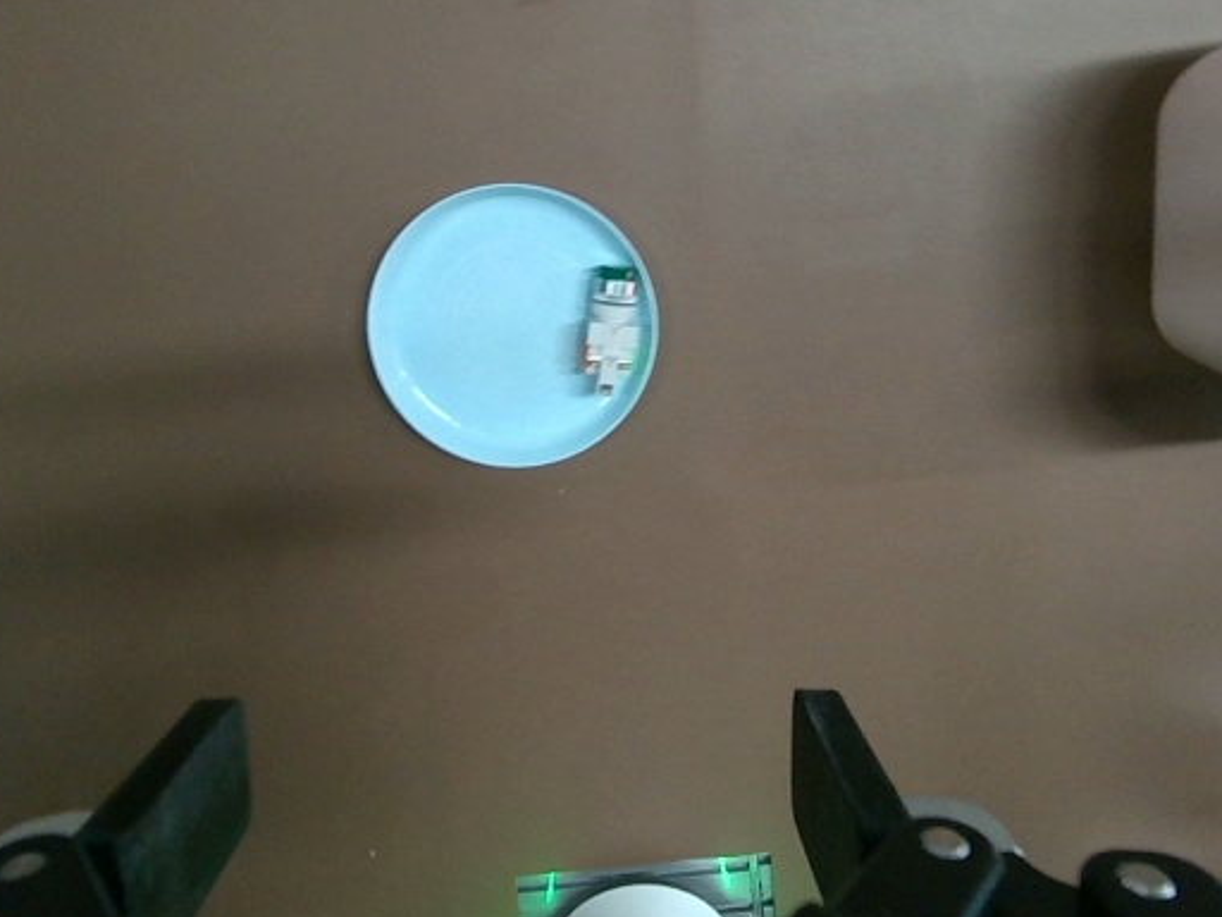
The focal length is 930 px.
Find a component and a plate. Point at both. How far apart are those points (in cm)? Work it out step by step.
Component: at (612, 328), depth: about 57.7 cm
Plate: at (483, 321), depth: about 60.7 cm
Offset across the image: about 8.4 cm
Depth offset = 60.7 - 57.7 = 3.0 cm
Distance = sqrt(offset across the image^2 + depth offset^2) = sqrt(8.4^2 + 3.0^2) = 8.9 cm
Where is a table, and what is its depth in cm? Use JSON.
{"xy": [516, 789], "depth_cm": 69.1}
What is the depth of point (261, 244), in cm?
59.7
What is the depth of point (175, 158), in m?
0.585
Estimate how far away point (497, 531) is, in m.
0.643
